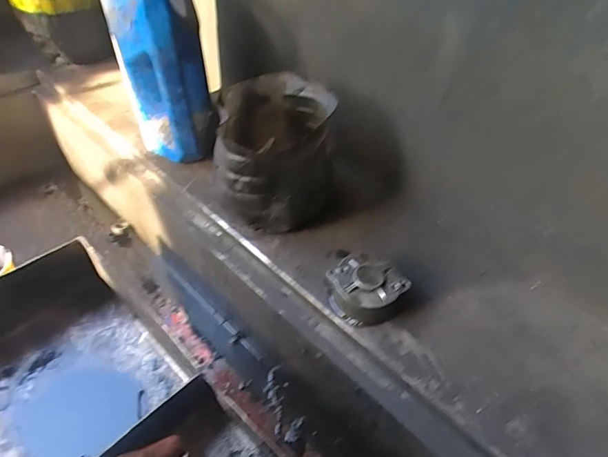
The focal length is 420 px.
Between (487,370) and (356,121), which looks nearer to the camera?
(487,370)

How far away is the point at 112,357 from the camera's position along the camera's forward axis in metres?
0.67

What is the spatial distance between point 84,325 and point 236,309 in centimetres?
25.3

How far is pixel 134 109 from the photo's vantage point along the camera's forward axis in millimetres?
683

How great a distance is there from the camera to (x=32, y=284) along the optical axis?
66.0 cm

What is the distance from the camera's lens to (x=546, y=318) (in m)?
0.50

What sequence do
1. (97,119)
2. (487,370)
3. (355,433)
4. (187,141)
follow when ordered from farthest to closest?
(97,119)
(187,141)
(355,433)
(487,370)

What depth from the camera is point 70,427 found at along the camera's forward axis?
0.59m

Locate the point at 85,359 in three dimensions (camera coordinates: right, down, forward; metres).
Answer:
(-0.344, 0.205, 0.657)

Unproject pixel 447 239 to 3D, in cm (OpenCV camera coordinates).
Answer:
(19.5, 1.6, 57.0)

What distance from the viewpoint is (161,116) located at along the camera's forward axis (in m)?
0.66

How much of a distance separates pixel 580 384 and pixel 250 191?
431mm

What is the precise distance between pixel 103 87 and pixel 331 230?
605 mm

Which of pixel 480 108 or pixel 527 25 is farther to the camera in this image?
pixel 480 108

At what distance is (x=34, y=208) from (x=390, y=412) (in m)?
0.81

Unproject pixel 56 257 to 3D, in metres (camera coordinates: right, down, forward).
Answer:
(-0.391, 0.045, 0.661)

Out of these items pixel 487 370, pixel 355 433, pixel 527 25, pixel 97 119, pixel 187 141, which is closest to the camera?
pixel 527 25

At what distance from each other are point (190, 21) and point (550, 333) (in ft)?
2.12

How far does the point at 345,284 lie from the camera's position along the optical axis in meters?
0.49

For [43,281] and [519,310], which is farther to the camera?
[43,281]

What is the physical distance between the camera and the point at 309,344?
20.78 inches

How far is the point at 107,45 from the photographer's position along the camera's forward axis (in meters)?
0.85

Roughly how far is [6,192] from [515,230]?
37.99 inches
